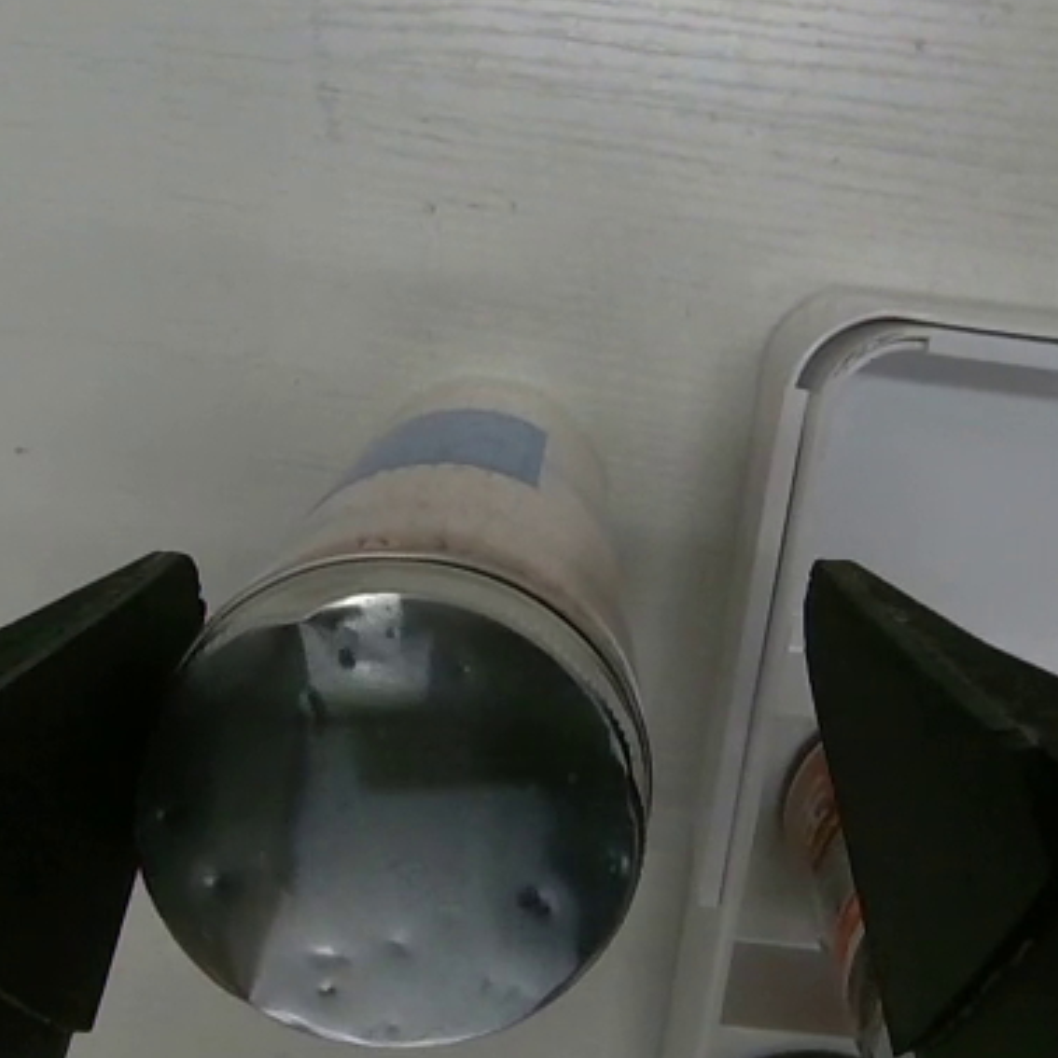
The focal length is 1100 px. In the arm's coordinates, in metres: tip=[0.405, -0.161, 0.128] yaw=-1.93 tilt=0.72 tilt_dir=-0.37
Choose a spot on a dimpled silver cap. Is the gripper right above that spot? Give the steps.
Dimpled silver cap: at (390, 827)
Spot straight below the gripper: (496, 581)
Error right in the picture ≈ -0.011 m
Error up in the picture ≈ -0.017 m
Picture right, in the arm's axes = (cos(yaw), sin(yaw)) = (cos(-1.93), sin(-1.93)) = (-0.352, -0.936)
Picture up, in the arm's axes = (-sin(yaw), cos(yaw)) = (0.936, -0.352)
Move = error right · picture right + error up · picture up = -0.011 · (-0.352, -0.936) + (-0.017) · (0.936, -0.352) = (-0.012, 0.016) m
Target = tip + move = (0.405, -0.161) + (-0.012, 0.016) = (0.393, -0.145) m
Distance to move = √((-0.012)² + 0.016²) = 0.02000 m
Lined up (within 0.02 m)? 0.02000 ≥ 0.02, so no
